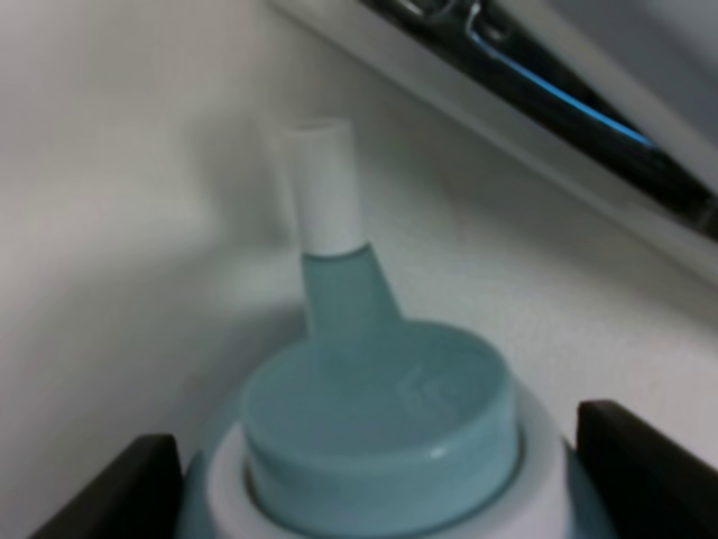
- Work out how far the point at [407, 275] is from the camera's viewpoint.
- 136 mm
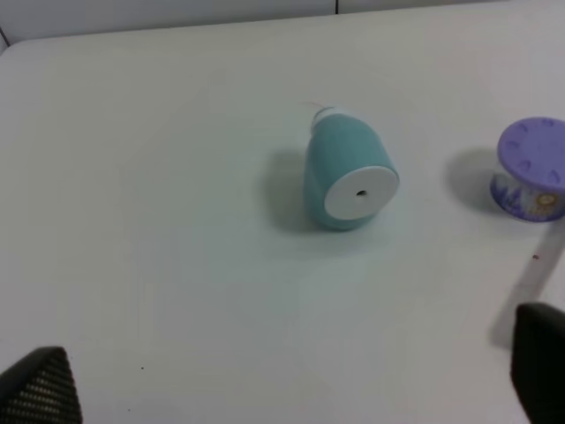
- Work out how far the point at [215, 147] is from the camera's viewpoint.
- 530 mm
